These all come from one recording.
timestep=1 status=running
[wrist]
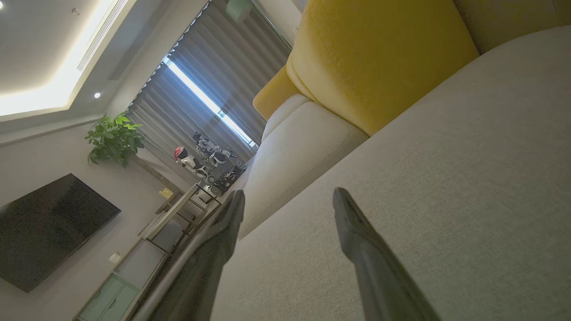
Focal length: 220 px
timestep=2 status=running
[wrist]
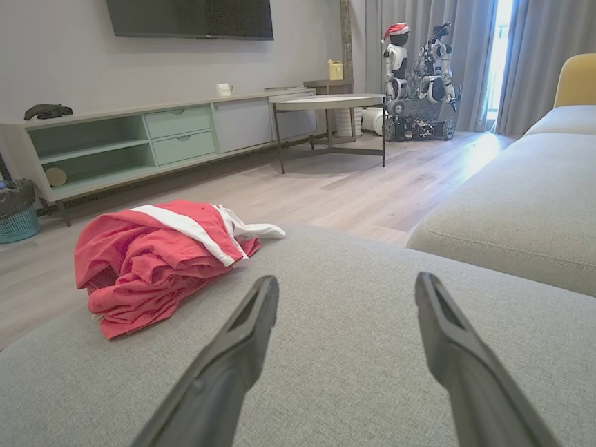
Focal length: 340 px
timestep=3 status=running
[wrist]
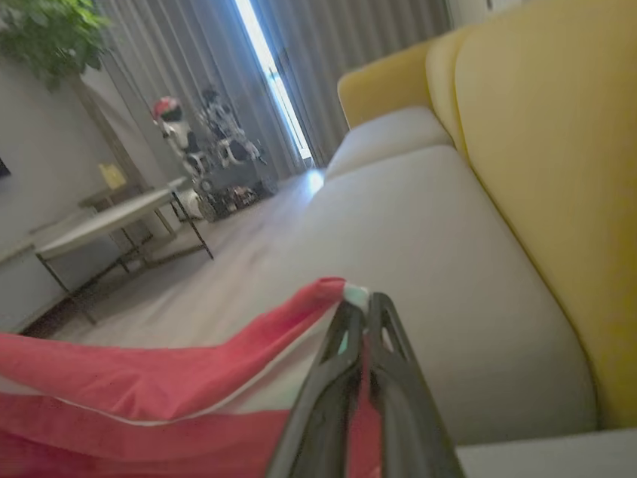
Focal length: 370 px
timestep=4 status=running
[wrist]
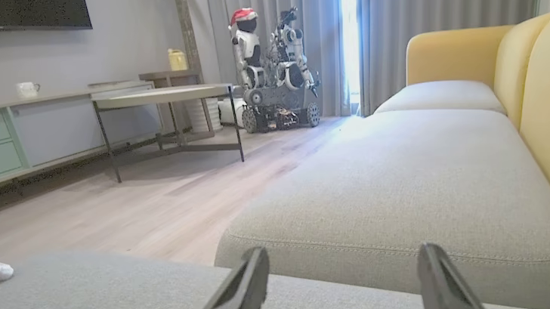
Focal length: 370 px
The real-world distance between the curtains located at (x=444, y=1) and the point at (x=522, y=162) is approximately 10.1 ft.
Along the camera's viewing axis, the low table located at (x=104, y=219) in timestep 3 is 7.2 ft out.
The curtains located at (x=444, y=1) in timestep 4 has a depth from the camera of 10.8 ft.
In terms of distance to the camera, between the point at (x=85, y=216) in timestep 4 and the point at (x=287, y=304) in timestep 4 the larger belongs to the point at (x=85, y=216) in timestep 4.
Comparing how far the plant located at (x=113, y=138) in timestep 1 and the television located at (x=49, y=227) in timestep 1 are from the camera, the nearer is the television.
